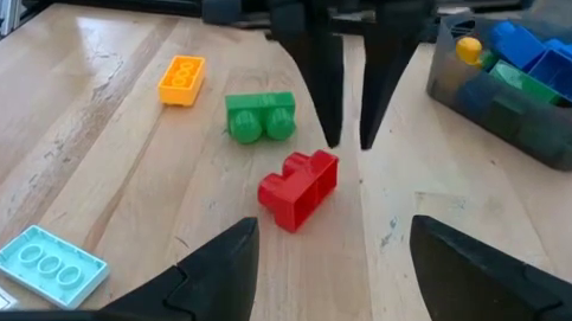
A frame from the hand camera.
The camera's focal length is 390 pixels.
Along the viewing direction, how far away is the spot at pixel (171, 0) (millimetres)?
The depth is 547 millimetres.

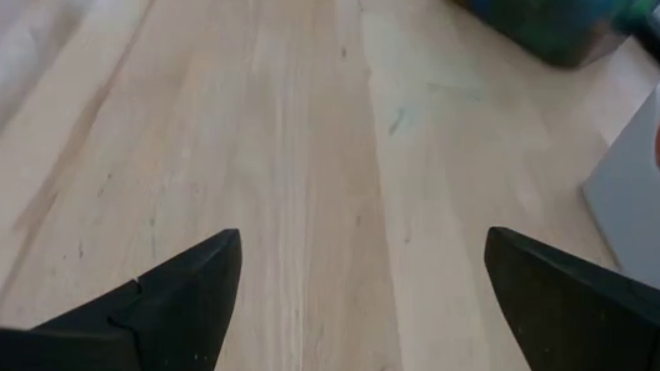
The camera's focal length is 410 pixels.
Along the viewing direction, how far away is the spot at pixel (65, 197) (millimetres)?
The depth is 221 millimetres.

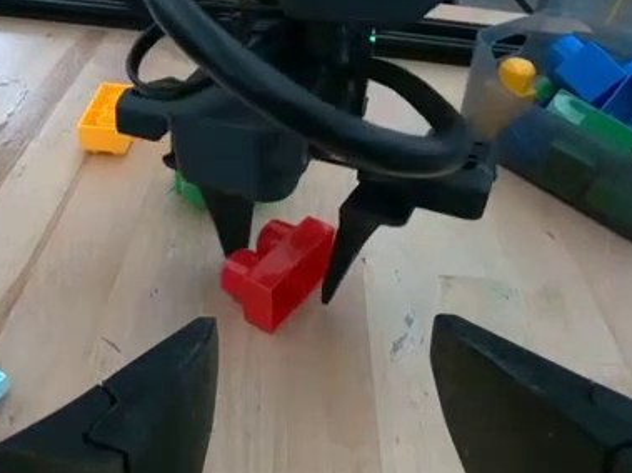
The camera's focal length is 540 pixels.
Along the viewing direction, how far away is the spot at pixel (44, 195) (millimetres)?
The depth is 334 millimetres.

